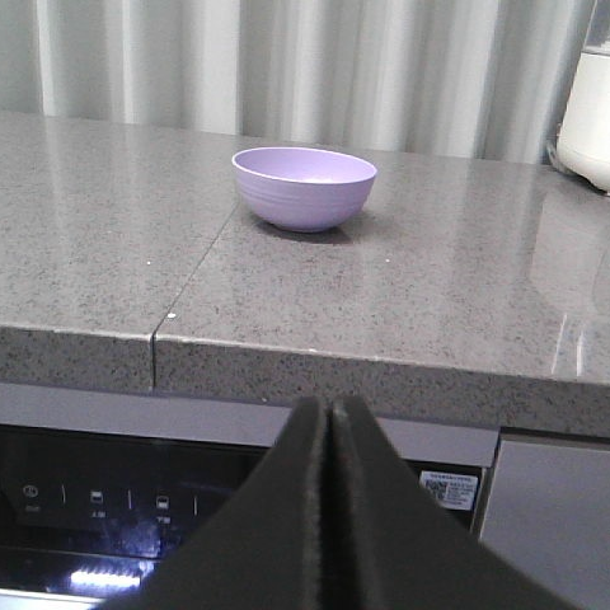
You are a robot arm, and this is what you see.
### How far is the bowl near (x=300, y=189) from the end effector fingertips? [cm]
42.6

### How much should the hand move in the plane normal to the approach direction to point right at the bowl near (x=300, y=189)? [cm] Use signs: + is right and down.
(-2.2, 4.4)

